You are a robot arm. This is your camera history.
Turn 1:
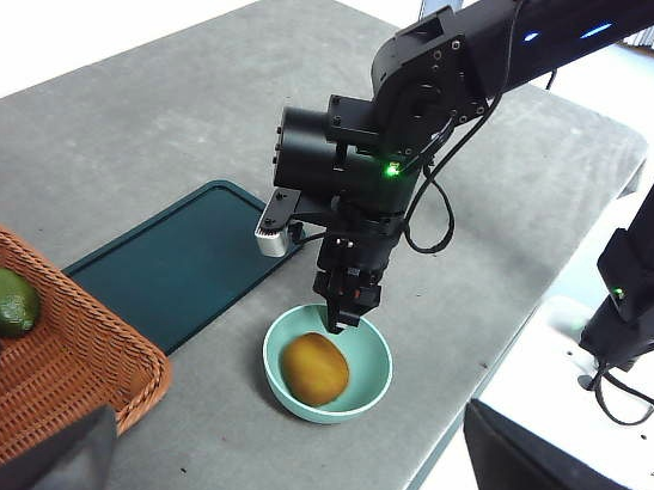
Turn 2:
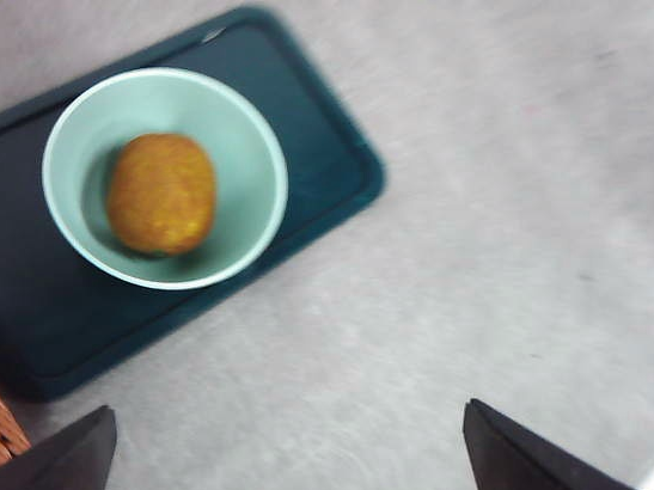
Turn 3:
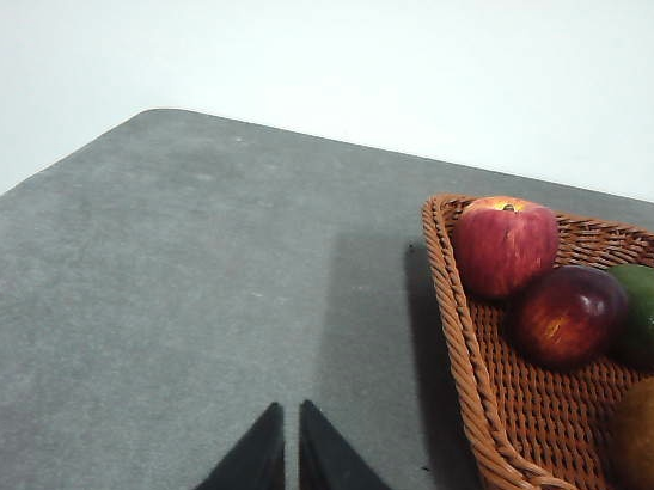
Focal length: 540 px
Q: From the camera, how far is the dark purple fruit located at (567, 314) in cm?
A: 31.3
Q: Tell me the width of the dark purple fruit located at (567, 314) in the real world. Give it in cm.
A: 6.8
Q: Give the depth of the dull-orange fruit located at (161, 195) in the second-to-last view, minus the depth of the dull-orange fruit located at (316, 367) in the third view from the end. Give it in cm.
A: -21.2
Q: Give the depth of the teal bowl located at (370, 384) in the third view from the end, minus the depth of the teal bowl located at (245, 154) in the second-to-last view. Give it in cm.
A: 19.3
